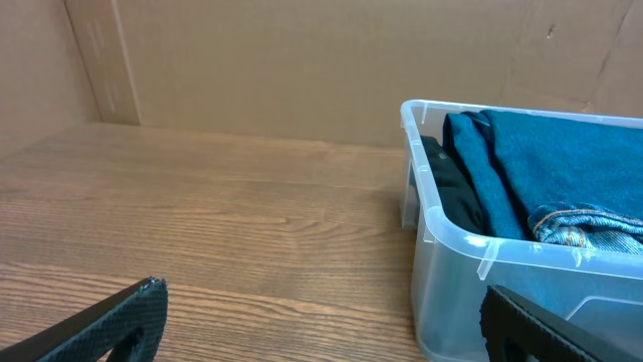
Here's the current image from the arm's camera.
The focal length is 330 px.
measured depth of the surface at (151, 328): 88mm
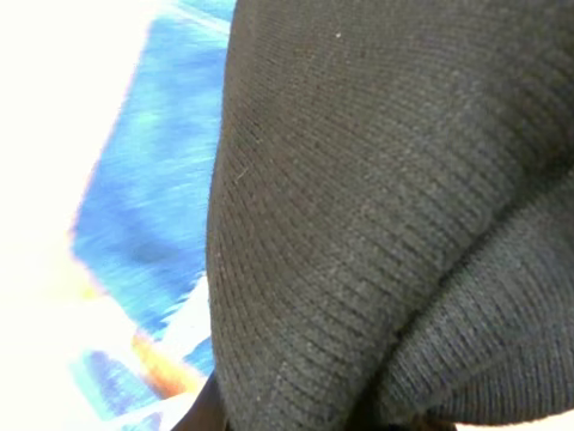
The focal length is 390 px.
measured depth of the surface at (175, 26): 323mm
